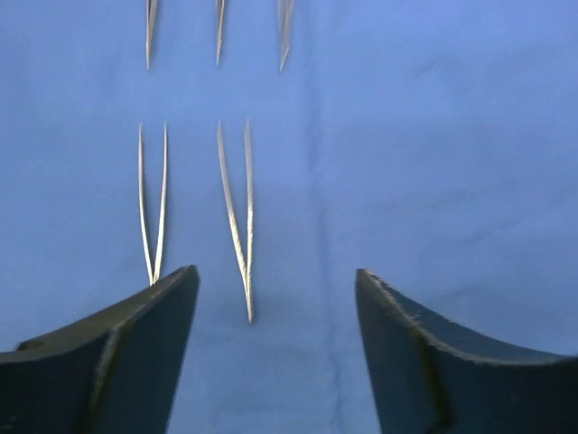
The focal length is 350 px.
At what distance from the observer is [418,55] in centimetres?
29.2

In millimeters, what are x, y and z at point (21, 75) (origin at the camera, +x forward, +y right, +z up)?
(244, -192, 101)

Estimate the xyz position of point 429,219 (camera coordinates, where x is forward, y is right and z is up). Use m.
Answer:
(0.267, 0.102, 0.001)

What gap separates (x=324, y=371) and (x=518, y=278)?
6.52 inches

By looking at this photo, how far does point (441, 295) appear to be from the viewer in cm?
25.7

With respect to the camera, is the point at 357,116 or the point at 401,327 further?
the point at 357,116

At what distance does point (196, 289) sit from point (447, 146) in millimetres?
226

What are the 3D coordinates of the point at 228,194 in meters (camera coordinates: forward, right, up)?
(0.248, -0.047, 0.018)

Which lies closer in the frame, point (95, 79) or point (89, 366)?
point (89, 366)

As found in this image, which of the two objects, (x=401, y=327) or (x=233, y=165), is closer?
(x=401, y=327)

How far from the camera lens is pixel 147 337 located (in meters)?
0.099

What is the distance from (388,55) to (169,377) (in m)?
0.281

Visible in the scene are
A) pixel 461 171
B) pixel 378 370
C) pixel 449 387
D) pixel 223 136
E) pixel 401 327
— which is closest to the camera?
pixel 449 387

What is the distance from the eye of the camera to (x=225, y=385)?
22.6 cm

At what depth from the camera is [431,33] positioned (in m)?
0.298

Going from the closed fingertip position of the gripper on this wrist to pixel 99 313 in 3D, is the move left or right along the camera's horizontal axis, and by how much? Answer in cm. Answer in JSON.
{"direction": "left", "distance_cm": 4.5}

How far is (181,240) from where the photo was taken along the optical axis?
9.42 inches

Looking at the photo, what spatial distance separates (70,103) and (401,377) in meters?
0.271

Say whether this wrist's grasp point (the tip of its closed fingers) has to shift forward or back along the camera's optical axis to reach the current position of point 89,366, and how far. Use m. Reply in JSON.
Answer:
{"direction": "back", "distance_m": 0.077}

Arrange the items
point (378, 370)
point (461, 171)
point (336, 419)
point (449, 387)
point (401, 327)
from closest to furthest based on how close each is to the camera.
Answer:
1. point (449, 387)
2. point (401, 327)
3. point (378, 370)
4. point (336, 419)
5. point (461, 171)

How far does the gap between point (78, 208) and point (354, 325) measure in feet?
0.669

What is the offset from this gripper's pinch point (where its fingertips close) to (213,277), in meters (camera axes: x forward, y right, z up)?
(0.089, -0.047, -0.014)

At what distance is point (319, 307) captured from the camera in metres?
0.244

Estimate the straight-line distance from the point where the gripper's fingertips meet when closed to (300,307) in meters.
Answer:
0.101

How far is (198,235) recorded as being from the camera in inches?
9.50

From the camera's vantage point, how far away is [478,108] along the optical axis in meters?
0.290

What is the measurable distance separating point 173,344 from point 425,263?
0.197 meters
